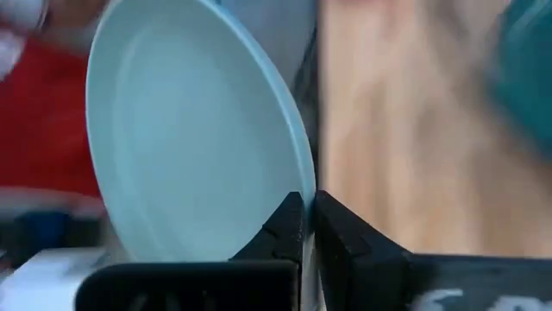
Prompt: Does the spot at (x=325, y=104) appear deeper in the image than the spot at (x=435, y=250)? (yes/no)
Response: Yes

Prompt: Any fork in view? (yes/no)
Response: No

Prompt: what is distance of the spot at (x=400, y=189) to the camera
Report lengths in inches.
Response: Roughly 13.7 inches

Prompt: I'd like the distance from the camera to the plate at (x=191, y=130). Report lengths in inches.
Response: Roughly 6.2 inches

